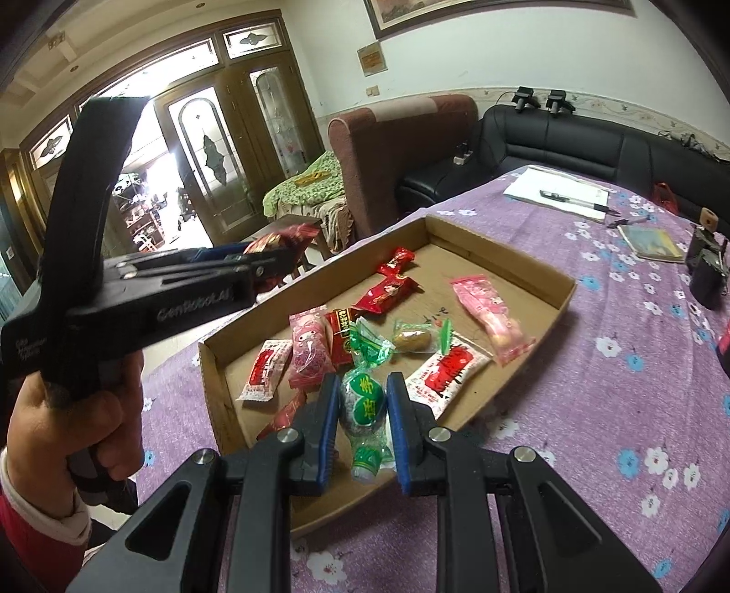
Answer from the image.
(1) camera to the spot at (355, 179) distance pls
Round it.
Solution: 49 in from the camera.
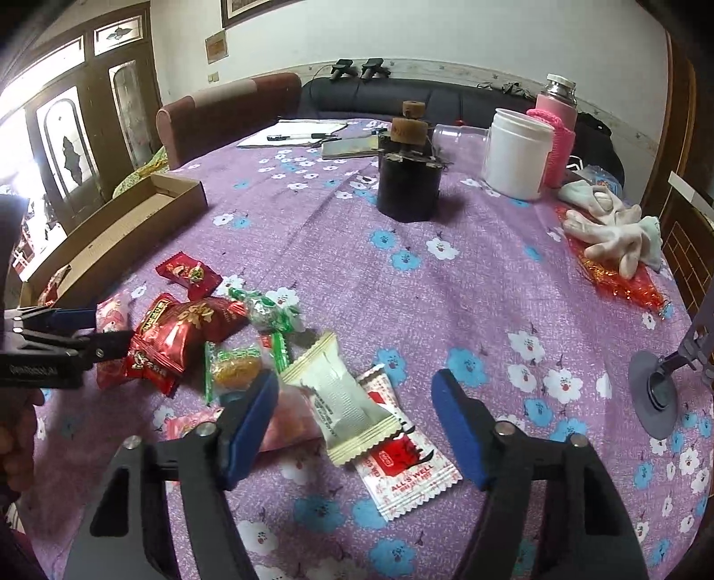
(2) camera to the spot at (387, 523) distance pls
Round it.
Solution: 4 in from the camera.
